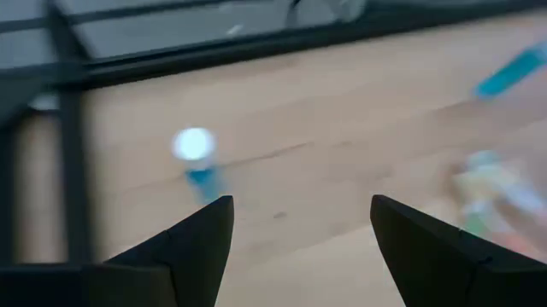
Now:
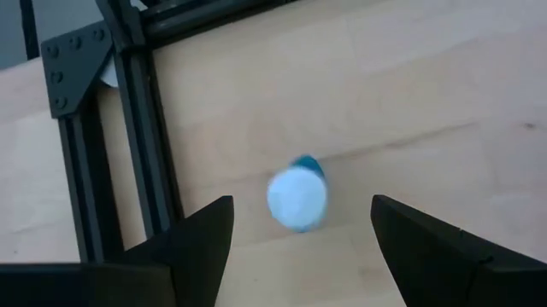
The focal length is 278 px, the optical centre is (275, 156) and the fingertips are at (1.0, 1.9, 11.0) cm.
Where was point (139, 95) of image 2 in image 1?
[70, 120]
